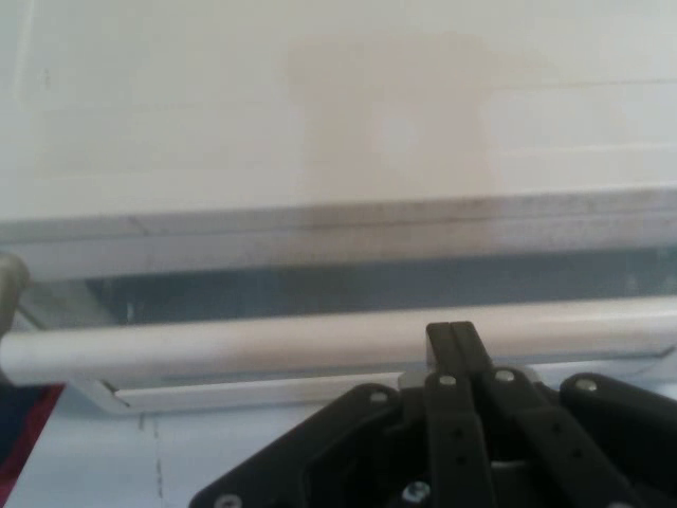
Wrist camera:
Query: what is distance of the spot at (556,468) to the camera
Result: 0.100 metres
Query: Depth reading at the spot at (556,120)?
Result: 0.275 metres
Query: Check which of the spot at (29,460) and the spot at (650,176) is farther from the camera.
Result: The spot at (29,460)
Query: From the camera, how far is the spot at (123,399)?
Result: 0.471 metres
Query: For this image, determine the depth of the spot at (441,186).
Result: 0.259 metres
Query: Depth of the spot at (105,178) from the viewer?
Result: 0.259 metres
